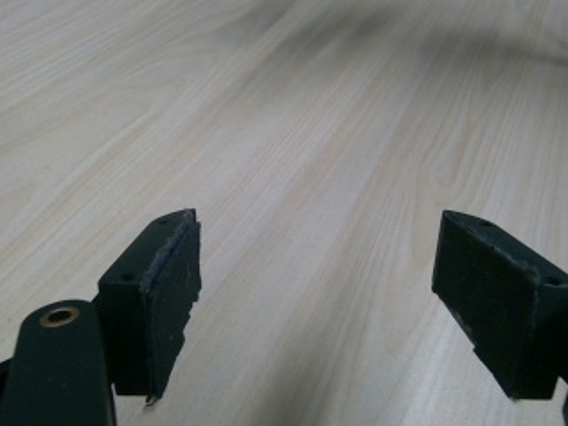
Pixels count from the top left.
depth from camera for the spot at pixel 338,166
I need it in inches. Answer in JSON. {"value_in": 7.9}
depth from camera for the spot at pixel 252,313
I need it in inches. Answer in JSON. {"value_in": 5.9}
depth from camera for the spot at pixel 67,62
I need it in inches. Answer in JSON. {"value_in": 9.3}
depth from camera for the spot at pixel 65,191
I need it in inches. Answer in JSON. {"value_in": 7.0}
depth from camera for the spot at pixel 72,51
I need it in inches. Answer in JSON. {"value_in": 9.5}
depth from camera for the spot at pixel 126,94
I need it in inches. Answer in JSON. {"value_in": 8.7}
